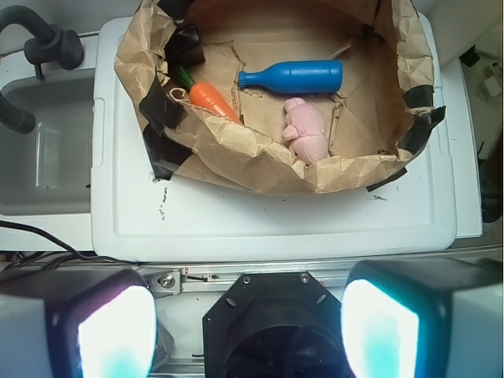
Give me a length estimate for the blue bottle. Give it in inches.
Around 4.5in long.
